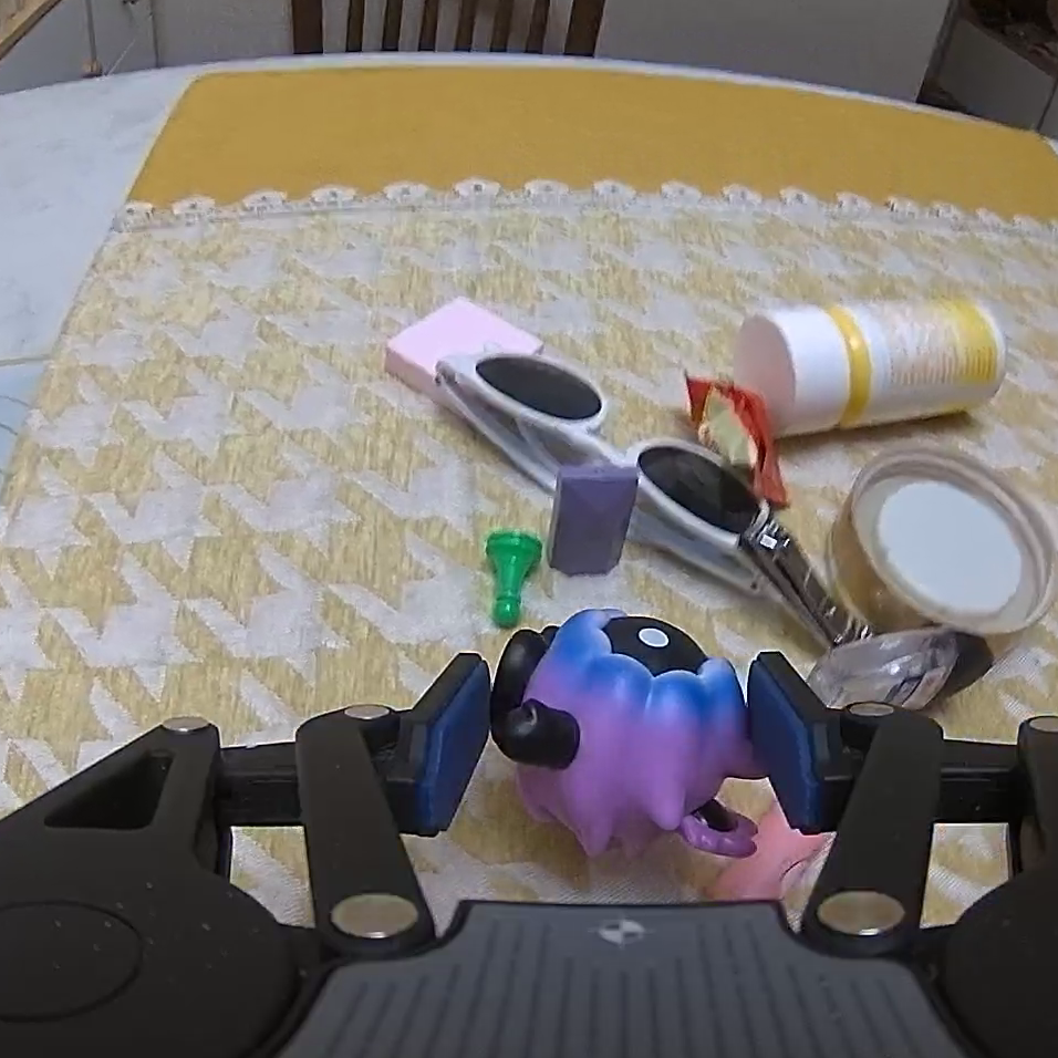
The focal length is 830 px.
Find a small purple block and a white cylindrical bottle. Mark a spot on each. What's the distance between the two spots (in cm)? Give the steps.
Small purple block: pixel (591, 517), depth ≈ 23.2 cm
White cylindrical bottle: pixel (871, 367), depth ≈ 27.9 cm
Difference in the image plane ≈ 10.7 cm
Depth difference = 27.9 - 23.2 = 4.7 cm
Straight-line distance = √(difference in the image plane² + depth difference²) = √(10.7² + 4.7²) = 11.7 cm
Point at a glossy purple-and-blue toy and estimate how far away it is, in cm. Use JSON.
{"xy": [628, 733], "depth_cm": 14.0}
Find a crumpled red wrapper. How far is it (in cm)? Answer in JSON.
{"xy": [733, 428], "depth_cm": 26.9}
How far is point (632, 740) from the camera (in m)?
0.139
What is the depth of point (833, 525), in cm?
26.0
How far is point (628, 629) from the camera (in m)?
0.157
